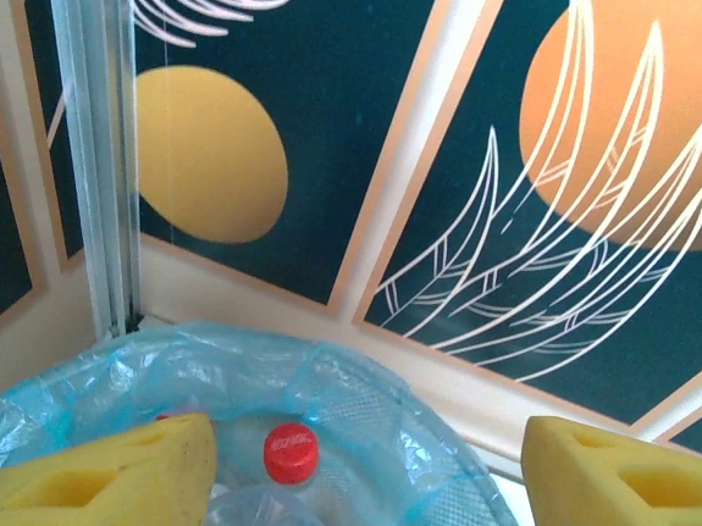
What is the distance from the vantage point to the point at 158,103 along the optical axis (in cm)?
41.9

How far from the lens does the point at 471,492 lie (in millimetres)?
225

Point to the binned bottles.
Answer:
(261,519)

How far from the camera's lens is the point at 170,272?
553mm

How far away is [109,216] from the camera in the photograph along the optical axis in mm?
481

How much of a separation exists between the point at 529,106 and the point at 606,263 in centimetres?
15.3

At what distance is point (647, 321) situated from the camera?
0.421 meters

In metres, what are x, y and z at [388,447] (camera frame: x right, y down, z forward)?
(0.020, 0.097, 0.254)

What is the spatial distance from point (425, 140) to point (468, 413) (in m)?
0.340

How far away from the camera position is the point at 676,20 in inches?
11.23

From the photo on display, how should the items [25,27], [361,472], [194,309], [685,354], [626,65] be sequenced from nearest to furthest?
[361,472], [626,65], [25,27], [685,354], [194,309]

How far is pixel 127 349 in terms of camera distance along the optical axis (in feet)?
0.749

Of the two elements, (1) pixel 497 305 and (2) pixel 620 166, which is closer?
(2) pixel 620 166

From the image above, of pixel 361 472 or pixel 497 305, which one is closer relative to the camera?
pixel 361 472

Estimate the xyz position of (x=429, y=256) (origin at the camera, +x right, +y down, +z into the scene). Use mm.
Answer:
(72, -6, 442)

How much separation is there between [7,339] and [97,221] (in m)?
0.132

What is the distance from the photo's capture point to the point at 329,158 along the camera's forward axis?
40.8 cm

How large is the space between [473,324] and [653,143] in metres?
0.226
